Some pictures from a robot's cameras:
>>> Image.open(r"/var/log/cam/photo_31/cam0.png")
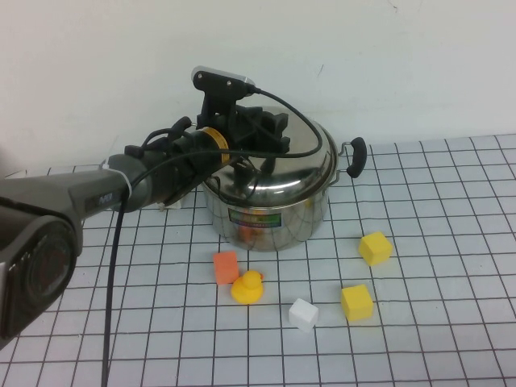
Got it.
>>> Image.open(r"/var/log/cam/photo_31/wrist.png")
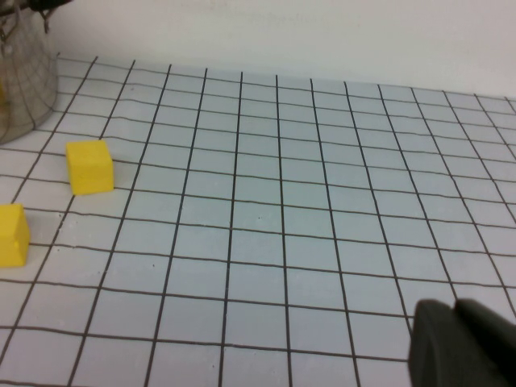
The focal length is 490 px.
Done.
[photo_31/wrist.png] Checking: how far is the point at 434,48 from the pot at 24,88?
55.7 centimeters

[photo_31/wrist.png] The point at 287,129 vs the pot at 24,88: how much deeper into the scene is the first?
8.8 centimeters

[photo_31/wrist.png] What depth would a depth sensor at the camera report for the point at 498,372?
8.5 centimeters

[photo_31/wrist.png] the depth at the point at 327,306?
41.0 centimeters

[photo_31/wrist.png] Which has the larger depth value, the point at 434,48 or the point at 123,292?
The point at 434,48

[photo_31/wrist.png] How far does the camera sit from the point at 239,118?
62.2 centimeters

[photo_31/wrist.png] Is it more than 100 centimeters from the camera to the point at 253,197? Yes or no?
No

